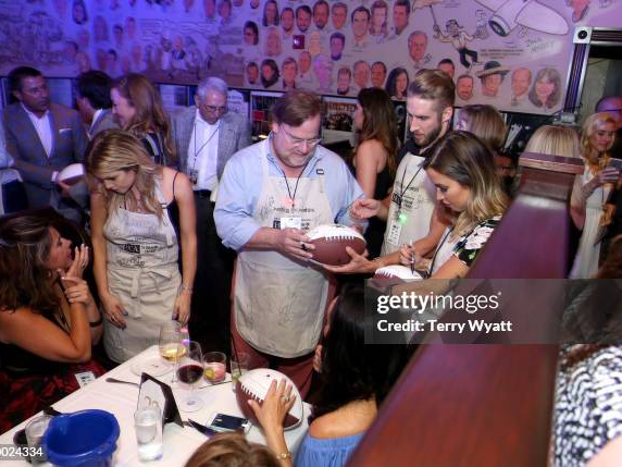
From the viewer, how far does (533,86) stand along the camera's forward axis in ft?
15.5

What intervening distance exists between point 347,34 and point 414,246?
13.3 feet

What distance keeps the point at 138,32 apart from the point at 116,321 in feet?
21.1

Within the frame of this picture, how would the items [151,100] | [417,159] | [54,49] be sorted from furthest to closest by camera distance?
1. [54,49]
2. [151,100]
3. [417,159]

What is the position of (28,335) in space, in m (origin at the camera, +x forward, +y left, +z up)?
(2.18, 1.36, -0.49)

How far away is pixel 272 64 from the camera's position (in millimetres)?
6481

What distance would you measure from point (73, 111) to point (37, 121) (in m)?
0.34

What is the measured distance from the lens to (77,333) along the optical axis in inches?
92.5

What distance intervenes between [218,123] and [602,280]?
411 centimetres

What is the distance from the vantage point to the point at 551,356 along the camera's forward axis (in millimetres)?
330

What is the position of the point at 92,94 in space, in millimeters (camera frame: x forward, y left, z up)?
(4194, 2020, 1289)

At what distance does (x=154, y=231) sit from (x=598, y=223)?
3.25 m

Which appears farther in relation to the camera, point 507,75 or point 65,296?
point 507,75

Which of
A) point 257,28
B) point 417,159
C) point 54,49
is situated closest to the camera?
point 417,159

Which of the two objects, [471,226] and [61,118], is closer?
[471,226]

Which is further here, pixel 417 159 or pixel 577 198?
pixel 417 159

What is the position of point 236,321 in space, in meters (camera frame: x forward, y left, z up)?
(2.87, 0.47, -0.56)

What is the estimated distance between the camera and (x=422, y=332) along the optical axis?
1.41 ft

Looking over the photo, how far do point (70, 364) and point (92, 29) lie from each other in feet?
24.6

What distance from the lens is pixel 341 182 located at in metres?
2.72

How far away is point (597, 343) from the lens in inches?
29.0

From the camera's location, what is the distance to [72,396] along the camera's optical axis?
2008mm

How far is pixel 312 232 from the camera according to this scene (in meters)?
2.47
